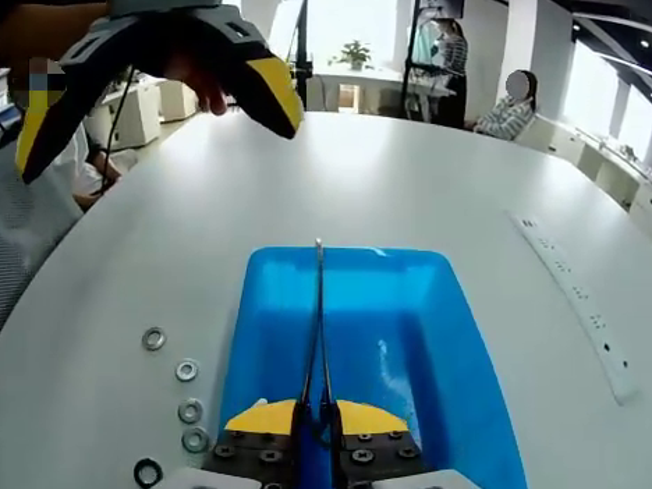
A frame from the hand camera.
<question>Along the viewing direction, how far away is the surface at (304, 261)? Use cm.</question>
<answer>It's 17.3 cm away.</answer>
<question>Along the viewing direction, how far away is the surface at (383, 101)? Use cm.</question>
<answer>It's 260.7 cm away.</answer>
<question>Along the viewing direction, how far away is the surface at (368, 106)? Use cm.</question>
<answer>It's 281.3 cm away.</answer>
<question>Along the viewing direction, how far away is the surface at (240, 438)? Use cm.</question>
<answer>It's 7.1 cm away.</answer>
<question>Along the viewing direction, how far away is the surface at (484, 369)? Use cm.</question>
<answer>It's 11.4 cm away.</answer>
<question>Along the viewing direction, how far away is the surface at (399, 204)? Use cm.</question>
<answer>It's 33.4 cm away.</answer>
